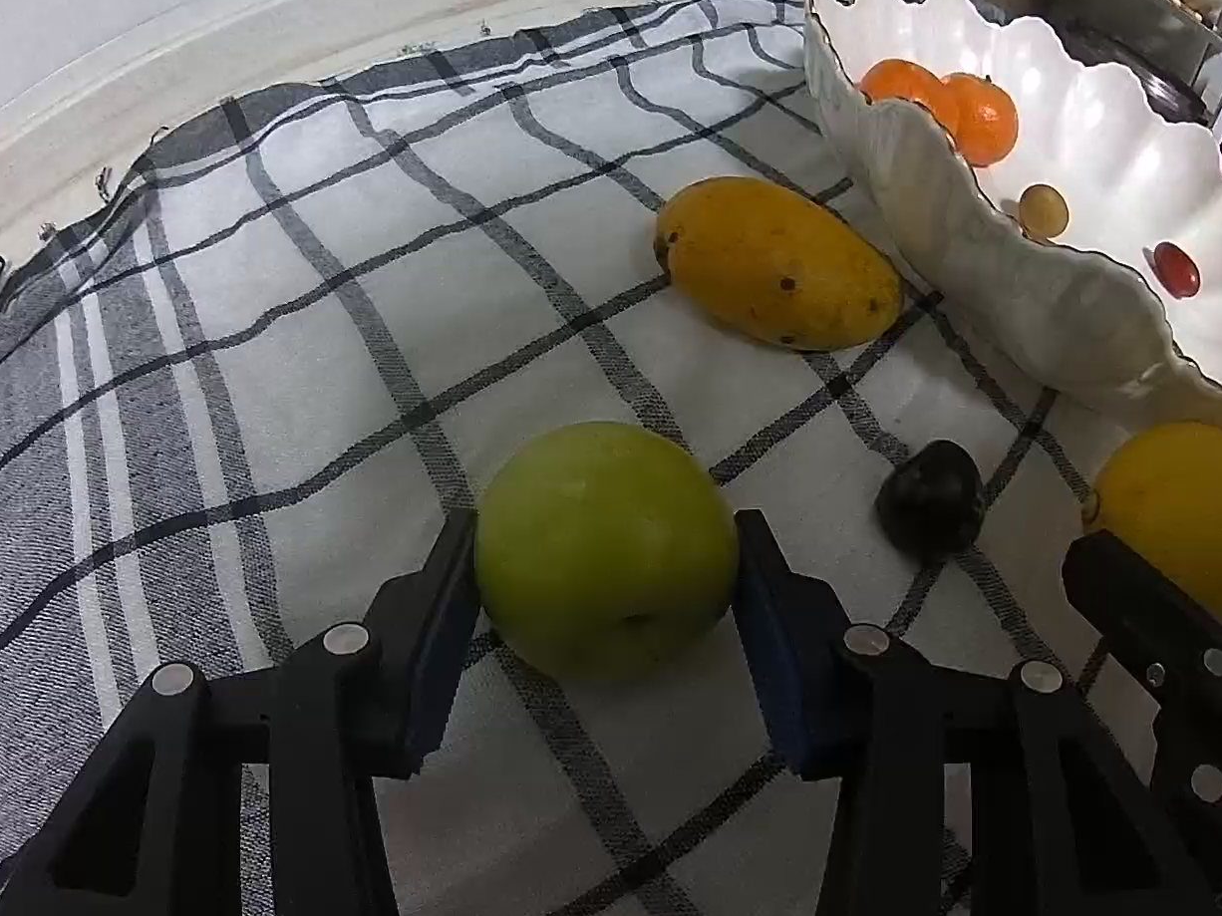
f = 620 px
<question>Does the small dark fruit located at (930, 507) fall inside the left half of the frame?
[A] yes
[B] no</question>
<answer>B</answer>
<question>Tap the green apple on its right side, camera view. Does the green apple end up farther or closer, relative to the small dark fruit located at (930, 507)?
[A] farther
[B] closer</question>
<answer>A</answer>
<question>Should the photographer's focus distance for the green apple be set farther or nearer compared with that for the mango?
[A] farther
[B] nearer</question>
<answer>B</answer>
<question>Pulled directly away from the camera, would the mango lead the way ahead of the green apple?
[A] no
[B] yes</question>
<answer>B</answer>
